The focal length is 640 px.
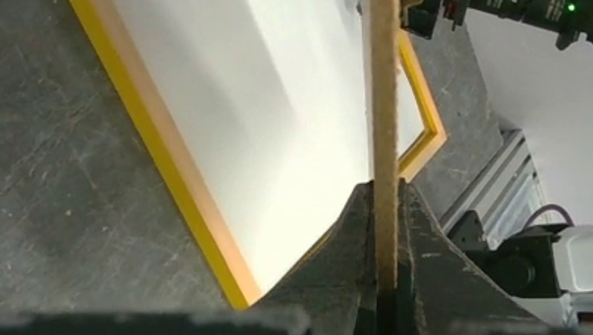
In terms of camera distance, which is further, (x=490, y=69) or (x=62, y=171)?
(x=490, y=69)

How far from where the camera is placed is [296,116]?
1.878 ft

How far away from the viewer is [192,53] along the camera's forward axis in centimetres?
49.3

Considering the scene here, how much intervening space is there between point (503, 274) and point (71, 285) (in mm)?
400

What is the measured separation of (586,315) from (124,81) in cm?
55.7

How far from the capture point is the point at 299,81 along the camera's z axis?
0.579m

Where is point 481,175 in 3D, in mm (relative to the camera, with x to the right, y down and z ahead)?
(245, 11, 819)

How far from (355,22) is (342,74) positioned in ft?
0.209

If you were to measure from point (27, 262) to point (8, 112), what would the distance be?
0.088 meters

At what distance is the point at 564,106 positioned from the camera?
33.63 inches

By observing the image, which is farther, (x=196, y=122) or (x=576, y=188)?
(x=576, y=188)

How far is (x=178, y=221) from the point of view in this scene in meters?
0.479

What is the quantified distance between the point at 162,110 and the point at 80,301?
0.134 meters

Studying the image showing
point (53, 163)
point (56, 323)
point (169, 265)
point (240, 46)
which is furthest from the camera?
point (240, 46)

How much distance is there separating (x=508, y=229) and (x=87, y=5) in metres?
0.627

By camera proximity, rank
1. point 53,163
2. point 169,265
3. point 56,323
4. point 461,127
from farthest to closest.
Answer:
point 461,127, point 169,265, point 53,163, point 56,323

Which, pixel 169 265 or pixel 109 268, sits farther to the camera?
pixel 169 265

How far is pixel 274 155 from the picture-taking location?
21.53 inches

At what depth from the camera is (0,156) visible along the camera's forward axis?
1.302 ft

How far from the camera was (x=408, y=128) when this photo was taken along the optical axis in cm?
69.2

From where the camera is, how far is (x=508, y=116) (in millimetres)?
908

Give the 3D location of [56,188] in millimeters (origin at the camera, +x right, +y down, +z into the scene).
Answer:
(-144, 12, 419)

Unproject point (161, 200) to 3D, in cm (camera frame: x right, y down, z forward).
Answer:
(-9.2, 2.2, 47.0)
